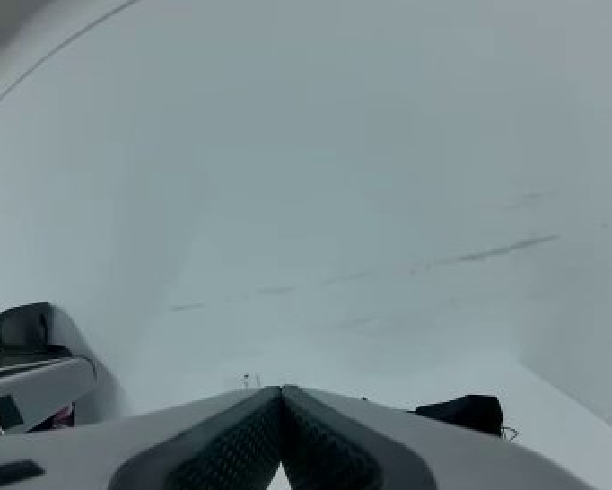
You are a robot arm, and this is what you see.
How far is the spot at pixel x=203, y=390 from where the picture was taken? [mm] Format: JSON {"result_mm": 653}
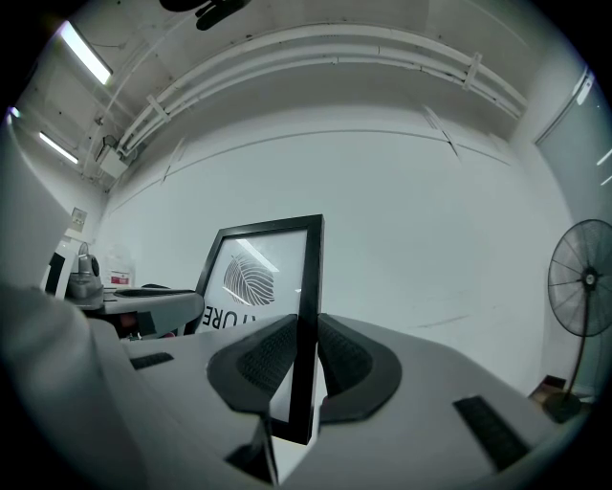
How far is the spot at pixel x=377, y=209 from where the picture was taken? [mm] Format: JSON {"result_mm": 605}
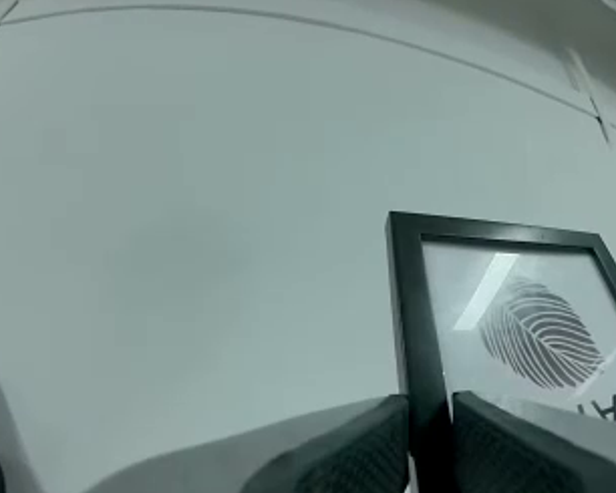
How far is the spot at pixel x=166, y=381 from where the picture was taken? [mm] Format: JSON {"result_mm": 522}
